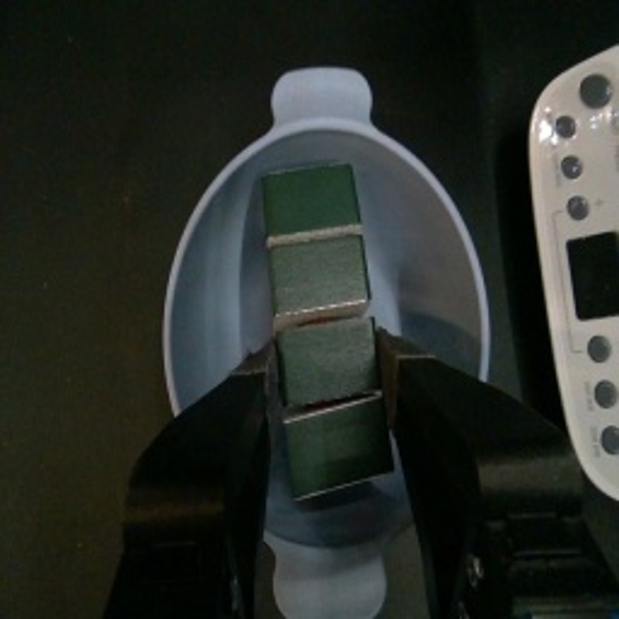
Need depth of point (223,359) from the camera.
A) 10.6 inches
B) 6.5 inches
C) 2.4 inches
D) 4.0 inches
B) 6.5 inches
What depth does the camera see point (298,30) at?
A) 7.8 inches
B) 11.6 inches
A) 7.8 inches
Is distance camera to point (238,409) smaller than 2 inches?
A) No
B) Yes
A) No
what's the real distance point (216,259) to point (238,409)
A) 1.6 inches
B) 2.8 inches
C) 0.5 inches
D) 0.9 inches
B) 2.8 inches
Can you tell me whether point (6,259) or point (216,259) is closer to the camera?
A) point (6,259)
B) point (216,259)
B) point (216,259)
What's the spatial distance between point (110,344) and point (298,30)?
A) 6.0 inches
B) 2.9 inches
A) 6.0 inches
Guess how far point (110,344) is from the lens.
A) 6.9 inches
B) 14.8 inches
A) 6.9 inches
Depth reading at point (603,279)?
A) 2.8 inches
B) 4.2 inches
C) 6.3 inches
C) 6.3 inches
